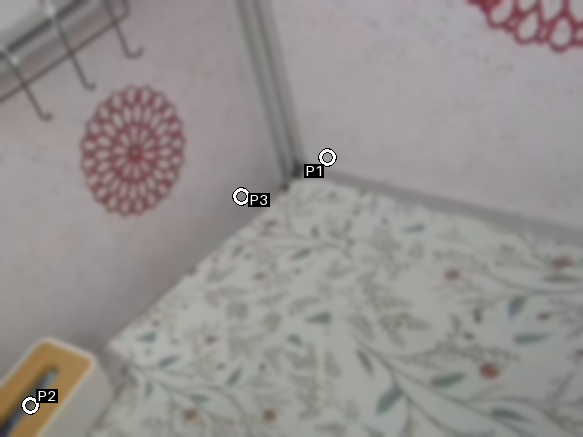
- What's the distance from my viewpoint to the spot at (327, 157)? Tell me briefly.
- It's 0.900 metres away.
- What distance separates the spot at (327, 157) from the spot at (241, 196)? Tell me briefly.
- It comes to 0.142 metres.
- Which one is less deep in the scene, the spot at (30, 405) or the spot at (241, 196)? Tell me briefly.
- the spot at (30, 405)
